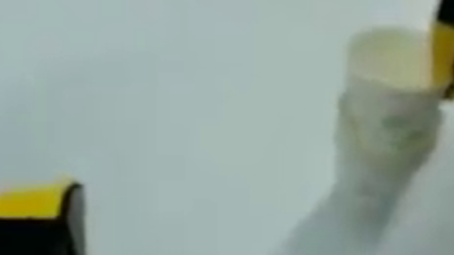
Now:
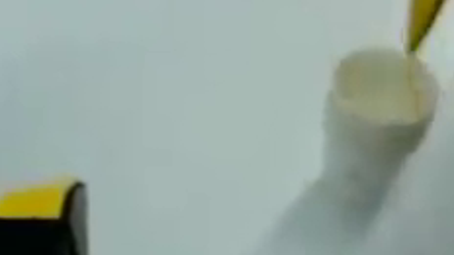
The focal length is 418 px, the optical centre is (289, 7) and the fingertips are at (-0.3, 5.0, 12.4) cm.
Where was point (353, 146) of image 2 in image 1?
[364, 159]
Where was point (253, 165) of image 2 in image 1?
[264, 180]
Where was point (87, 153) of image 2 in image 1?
[94, 166]
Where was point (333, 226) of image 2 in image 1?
[345, 238]
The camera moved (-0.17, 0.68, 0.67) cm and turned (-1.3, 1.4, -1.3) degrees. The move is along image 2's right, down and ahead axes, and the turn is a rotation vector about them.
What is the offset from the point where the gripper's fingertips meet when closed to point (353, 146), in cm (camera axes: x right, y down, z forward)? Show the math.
Match in image 1: (364, 159)
Lens distortion: too large to triangulate
Depth ≈ 25.5 cm
Right of the camera ≈ 4.1 cm
Down from the camera ≈ 8.8 cm
From the fingertips = (right, down, depth) − fingertips = (4.1, 8.8, 25.5) − (-0.3, 5.0, 12.4) = (4.4, 3.8, 13.1) cm
Between the fingers? no
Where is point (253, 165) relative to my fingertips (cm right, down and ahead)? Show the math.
Match in image 1: (264, 180)
Lens distortion: too large to triangulate
Depth ≈ 32.9 cm
Right of the camera ≈ -3.0 cm
Down from the camera ≈ 13.1 cm
From the fingertips = (right, down, depth) − fingertips = (-3.0, 13.1, 32.9) − (-0.3, 5.0, 12.4) = (-2.7, 8.1, 20.5) cm
Between the fingers? no
